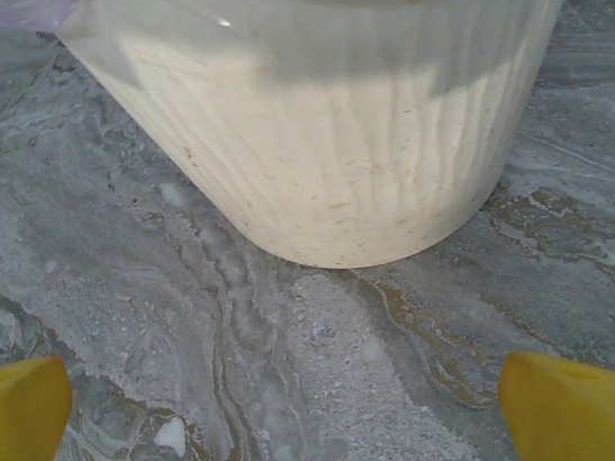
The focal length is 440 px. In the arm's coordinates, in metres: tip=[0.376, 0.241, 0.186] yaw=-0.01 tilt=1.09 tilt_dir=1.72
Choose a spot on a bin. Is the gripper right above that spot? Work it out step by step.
Bin: pixel (369, 144)
Spot straight below the gripper: (379, 460)
Offset right in the image ≈ 0.025 m (measured parallel to the ground, though from here the point appears left of the landing spot)
Offset up in the image ≈ 0.079 m
Image right, in the arm's axes = (cos(yaw), sin(yaw)) = (cos(-0.01), sin(-0.01)) = (1.000, -0.010)
Image up, in the arm's axes = (-sin(yaw), cos(yaw)) = (0.010, 1.000)
Move = offset right × image right + offset up × image up = 0.025 × (1.000, -0.010) + 0.079 × (0.010, 1.000) = (0.026, 0.079) m
New position = tip + move = (0.376, 0.241) + (0.026, 0.079) = (0.402, 0.320) m
Distance to move = √(0.026² + 0.079²) = 0.083 m
Lined up (within 0.02 m)? 0.083 ≥ 0.02, so no
